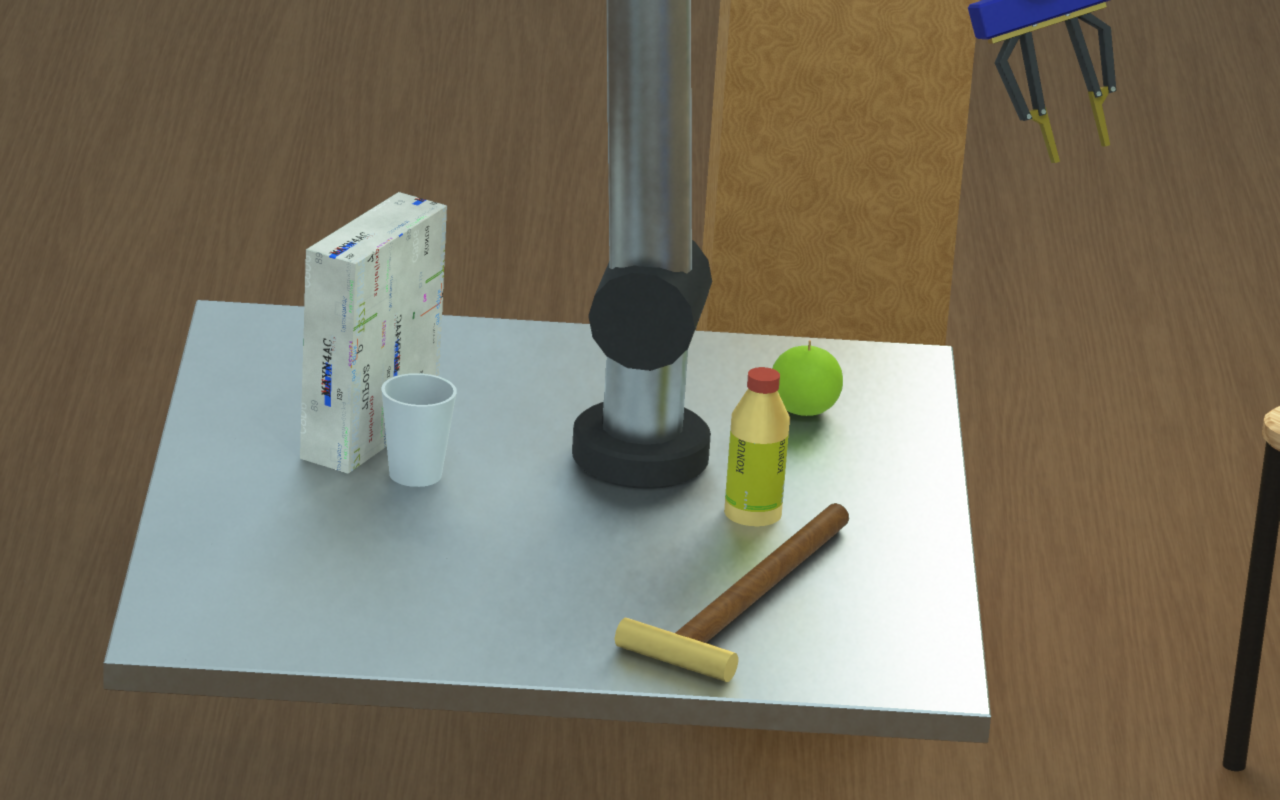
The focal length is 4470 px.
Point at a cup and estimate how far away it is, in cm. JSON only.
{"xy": [417, 426], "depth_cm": 418.0}
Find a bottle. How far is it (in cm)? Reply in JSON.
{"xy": [757, 452], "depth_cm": 415.2}
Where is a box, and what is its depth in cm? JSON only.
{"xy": [368, 324], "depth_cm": 418.9}
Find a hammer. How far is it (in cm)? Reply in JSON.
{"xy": [729, 605], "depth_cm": 399.6}
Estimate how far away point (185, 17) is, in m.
7.307
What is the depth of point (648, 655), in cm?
394.2
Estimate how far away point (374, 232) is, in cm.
420.0
